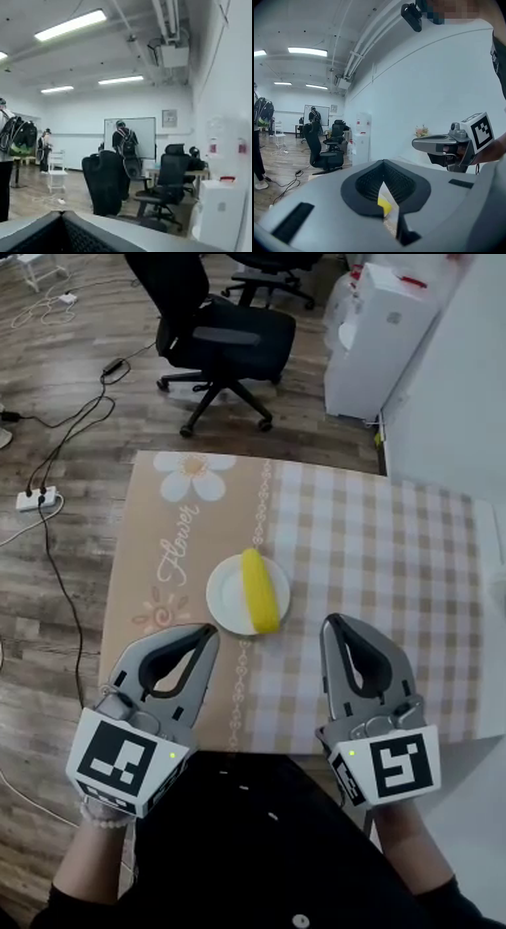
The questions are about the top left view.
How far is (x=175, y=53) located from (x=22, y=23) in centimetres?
310.0

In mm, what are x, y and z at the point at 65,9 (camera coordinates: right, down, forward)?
(-969, -2156, 2769)

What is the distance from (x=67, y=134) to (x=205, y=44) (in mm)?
4120

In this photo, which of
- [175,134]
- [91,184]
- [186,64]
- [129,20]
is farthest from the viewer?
[175,134]

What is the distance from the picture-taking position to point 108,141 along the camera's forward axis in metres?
4.013

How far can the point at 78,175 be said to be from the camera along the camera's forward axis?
16.315 ft

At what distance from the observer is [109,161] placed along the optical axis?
4.819 ft

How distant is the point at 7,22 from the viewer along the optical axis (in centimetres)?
275.4

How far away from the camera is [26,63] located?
13.694 ft

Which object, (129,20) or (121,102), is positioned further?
(121,102)

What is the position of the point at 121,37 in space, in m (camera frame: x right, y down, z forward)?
(-0.025, -1.899, 3.683)

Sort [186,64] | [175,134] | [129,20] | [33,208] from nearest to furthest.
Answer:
[33,208] < [129,20] < [186,64] < [175,134]

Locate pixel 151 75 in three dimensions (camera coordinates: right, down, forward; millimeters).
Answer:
(724, -1339, 4832)

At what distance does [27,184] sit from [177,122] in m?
4.305

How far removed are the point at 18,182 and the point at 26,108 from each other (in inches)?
93.84

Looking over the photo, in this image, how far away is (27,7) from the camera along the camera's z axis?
100.46 inches

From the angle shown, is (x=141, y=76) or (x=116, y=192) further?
(x=141, y=76)

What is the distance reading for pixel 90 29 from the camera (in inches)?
129.31

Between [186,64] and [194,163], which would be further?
[186,64]

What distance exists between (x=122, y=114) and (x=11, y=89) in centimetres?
347.8

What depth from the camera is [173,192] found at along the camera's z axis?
7.468 ft

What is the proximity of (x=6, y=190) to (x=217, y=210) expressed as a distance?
2.009 meters

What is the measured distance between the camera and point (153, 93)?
539.1cm
